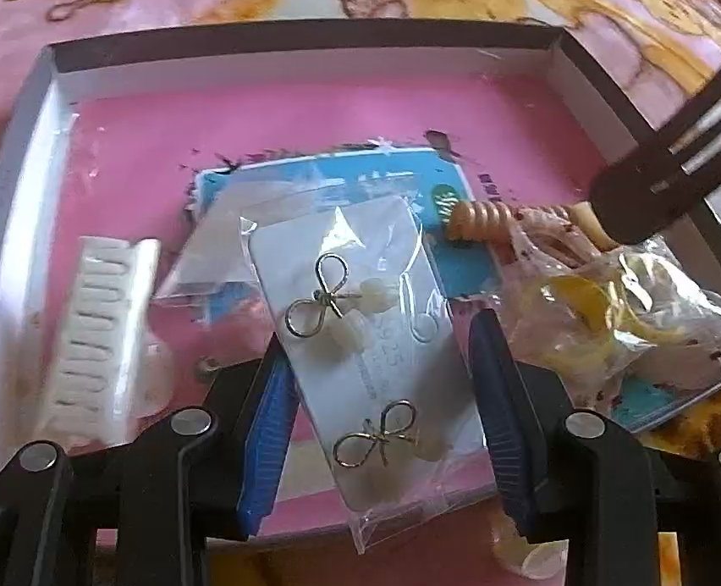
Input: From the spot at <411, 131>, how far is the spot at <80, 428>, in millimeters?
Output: roughly 204 mm
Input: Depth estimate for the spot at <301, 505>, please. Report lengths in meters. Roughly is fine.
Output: It's 0.16 m away.
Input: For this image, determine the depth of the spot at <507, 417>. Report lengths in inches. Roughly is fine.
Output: Roughly 3 in.
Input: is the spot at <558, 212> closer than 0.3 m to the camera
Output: yes
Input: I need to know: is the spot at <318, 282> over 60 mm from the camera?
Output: yes
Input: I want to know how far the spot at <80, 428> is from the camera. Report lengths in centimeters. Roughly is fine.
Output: I'd estimate 12 cm.
